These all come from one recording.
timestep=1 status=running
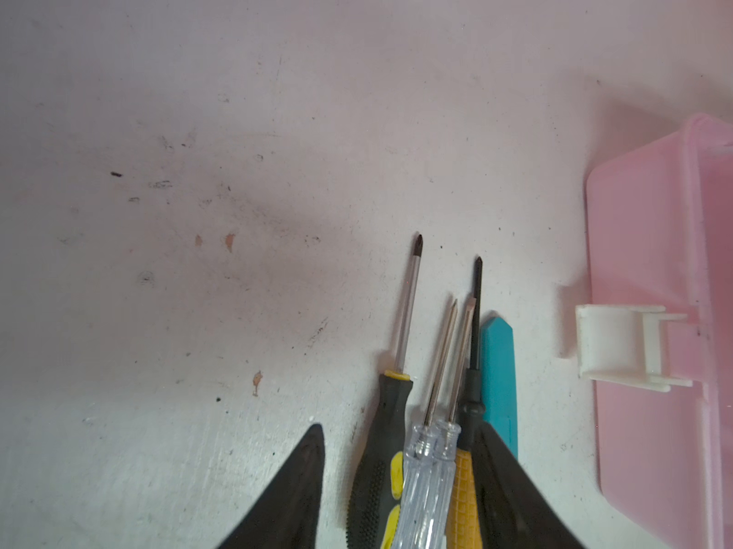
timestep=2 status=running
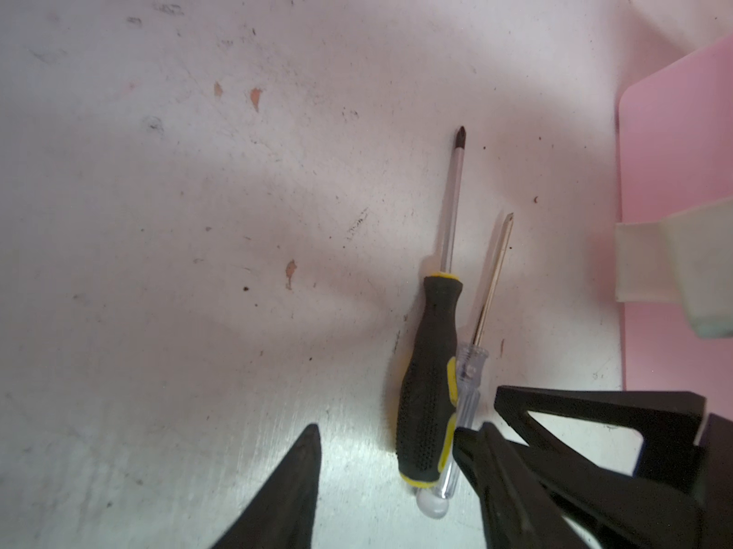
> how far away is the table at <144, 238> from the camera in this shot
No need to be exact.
Approximately 11 centimeters.
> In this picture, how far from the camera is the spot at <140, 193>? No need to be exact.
It's roughly 11 centimeters from the lens.
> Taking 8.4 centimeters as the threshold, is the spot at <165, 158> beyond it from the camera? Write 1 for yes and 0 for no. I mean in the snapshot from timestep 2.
1
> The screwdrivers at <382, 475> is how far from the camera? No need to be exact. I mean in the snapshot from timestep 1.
15 centimeters, roughly.
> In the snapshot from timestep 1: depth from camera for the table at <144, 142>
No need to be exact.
It's about 14 centimeters away.
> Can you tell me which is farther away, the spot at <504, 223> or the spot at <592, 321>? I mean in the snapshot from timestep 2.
The farther one is the spot at <592, 321>.
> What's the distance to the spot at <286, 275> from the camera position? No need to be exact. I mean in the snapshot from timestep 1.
Close to 16 centimeters.
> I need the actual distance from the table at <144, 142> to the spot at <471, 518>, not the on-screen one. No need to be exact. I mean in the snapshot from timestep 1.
Looks like 24 centimeters.
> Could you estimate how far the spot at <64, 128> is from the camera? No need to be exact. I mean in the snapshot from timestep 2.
10 centimeters.
